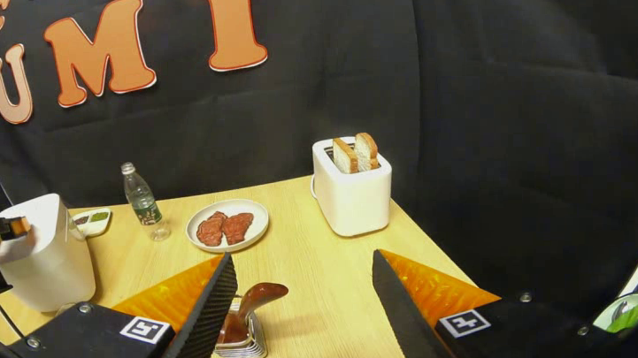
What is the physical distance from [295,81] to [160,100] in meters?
0.396

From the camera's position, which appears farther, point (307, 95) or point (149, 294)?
point (307, 95)

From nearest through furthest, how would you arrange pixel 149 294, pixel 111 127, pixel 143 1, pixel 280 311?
pixel 149 294 < pixel 280 311 < pixel 143 1 < pixel 111 127

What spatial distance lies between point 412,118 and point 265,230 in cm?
61.7

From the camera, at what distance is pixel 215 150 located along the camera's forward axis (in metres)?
0.797

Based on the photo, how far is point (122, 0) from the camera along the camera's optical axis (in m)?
0.489

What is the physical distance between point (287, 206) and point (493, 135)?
57.3 cm

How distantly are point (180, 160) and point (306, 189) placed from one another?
394 millimetres

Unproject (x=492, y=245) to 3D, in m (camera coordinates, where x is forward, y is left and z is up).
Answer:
(0.722, -0.519, -0.251)

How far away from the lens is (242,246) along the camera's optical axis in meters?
0.555

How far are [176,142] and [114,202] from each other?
14.65 inches

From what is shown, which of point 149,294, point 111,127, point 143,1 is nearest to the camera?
point 149,294

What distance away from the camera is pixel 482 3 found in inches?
19.60

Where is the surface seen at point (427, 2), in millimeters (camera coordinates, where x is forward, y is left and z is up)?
(638, -341, 570)

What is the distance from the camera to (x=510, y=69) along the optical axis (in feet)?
1.715

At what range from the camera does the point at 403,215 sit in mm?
590

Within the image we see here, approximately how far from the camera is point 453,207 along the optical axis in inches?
32.78

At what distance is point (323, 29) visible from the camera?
68.4 centimetres

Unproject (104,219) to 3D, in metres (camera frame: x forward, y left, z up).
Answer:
(0.693, 0.652, -0.180)

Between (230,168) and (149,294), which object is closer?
(149,294)

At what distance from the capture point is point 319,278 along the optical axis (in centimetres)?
47.0

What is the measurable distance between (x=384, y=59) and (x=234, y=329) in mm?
827
